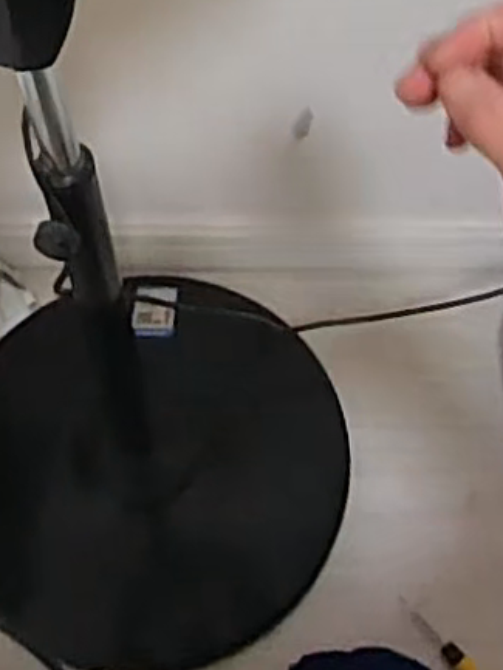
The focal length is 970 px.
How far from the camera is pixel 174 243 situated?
98.8 cm

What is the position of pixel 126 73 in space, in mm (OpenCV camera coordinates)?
(-108, -225, 819)

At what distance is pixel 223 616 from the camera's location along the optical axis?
949 mm

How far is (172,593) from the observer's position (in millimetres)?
961

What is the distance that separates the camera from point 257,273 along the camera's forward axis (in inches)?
39.56

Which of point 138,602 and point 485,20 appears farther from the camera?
point 138,602

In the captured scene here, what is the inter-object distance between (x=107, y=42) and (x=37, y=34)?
1.254 feet

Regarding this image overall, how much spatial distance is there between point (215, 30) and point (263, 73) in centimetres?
6.2

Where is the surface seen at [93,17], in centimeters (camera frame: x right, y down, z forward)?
(-12.8, -25.7, 76.4)

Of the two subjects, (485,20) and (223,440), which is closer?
(485,20)

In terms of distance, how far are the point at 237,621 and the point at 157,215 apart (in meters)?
0.391

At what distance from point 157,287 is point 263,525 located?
25.6 centimetres

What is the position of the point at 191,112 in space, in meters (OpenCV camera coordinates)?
(-0.054, -0.200, 0.861)

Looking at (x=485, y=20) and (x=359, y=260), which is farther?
(x=359, y=260)

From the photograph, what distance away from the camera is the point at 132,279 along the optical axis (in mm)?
962

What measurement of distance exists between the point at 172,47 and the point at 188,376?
0.320 m

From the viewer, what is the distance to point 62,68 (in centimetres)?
79.7

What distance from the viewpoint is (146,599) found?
967 millimetres

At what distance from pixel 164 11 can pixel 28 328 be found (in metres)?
0.371

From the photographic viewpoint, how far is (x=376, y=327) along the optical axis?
0.969 metres

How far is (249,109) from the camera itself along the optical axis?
0.854m
